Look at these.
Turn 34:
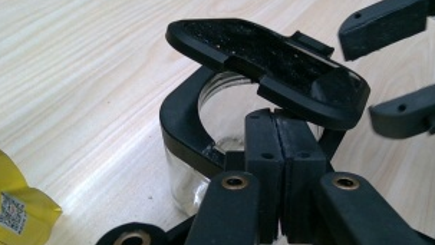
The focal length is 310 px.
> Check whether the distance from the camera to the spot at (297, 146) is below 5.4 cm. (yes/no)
no
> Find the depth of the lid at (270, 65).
11.0 cm
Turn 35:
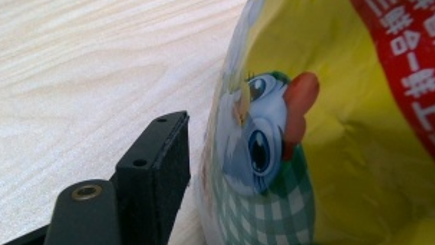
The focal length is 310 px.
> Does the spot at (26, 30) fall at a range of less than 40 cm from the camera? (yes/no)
yes
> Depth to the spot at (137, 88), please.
17.2 cm
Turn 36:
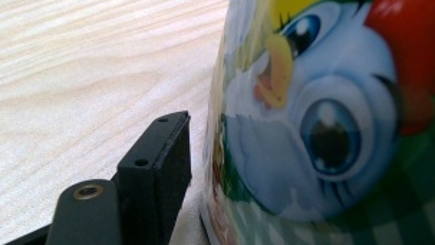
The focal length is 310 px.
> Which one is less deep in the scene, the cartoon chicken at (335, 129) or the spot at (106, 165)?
the cartoon chicken at (335, 129)
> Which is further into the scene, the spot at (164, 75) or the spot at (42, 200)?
the spot at (164, 75)
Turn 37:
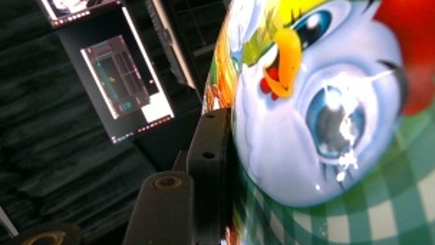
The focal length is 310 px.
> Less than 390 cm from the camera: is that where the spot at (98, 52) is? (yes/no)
yes
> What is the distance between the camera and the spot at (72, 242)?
6.8 cm
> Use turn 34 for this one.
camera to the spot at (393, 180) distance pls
21.3 cm
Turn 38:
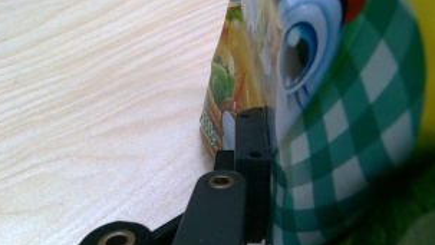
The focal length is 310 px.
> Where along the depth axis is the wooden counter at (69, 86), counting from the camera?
18.3 cm
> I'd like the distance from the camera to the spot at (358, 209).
5.6 cm
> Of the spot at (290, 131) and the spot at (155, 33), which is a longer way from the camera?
the spot at (155, 33)
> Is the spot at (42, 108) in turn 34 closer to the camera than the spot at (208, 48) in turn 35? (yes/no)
no
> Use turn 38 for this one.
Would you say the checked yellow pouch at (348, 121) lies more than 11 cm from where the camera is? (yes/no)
no
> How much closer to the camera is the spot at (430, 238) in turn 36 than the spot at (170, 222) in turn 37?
3.0 cm
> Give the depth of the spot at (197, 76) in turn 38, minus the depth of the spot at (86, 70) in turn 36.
4.0 cm
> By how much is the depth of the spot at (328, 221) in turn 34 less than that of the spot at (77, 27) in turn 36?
10.2 cm
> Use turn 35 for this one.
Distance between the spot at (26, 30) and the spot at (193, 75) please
8.9 cm
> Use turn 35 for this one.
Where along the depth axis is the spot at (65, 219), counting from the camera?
6.6 cm
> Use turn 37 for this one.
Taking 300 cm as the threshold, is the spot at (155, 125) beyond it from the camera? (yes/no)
no
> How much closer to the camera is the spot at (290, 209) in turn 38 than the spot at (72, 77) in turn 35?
9.8 cm
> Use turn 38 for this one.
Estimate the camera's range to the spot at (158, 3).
23.6 cm
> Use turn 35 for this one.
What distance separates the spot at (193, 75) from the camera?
18.4 cm
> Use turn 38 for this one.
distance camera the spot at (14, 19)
21.7 cm
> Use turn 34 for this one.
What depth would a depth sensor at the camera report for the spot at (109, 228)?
18.5 cm
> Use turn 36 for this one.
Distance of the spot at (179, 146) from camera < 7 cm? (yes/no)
no
